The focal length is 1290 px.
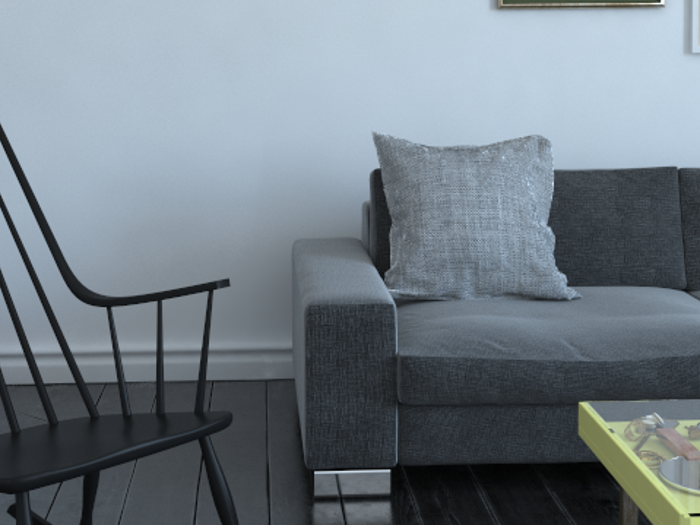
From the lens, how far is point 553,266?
3597 mm

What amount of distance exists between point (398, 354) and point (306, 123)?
126cm

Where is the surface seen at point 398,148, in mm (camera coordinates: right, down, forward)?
(139, -329, 3708)

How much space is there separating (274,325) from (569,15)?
4.64 ft

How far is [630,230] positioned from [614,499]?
975 millimetres

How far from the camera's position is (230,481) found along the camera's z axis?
334 centimetres

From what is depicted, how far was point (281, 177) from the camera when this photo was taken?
422 centimetres

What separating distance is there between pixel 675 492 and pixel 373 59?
740cm

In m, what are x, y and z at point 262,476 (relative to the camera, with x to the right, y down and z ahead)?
(-0.22, 0.54, 3.39)

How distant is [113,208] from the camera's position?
13.8ft

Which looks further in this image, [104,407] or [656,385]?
[104,407]

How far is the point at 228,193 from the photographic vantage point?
13.8ft

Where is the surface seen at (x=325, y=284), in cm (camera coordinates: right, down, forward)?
(-6, 5, 332)

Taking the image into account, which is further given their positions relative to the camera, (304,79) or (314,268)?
(304,79)

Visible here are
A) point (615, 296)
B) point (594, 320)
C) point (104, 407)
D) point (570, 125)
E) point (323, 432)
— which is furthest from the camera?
point (570, 125)

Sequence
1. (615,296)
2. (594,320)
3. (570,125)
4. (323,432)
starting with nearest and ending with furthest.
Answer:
(323,432) → (594,320) → (615,296) → (570,125)

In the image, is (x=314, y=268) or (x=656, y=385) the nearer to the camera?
(x=656, y=385)

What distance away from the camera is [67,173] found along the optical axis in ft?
13.7

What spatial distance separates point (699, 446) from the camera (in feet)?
35.8

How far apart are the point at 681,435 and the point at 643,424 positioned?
326 mm

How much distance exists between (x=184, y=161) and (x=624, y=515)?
6.99 ft

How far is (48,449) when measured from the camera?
2399 mm

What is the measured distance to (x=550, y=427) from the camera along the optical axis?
10.5 ft
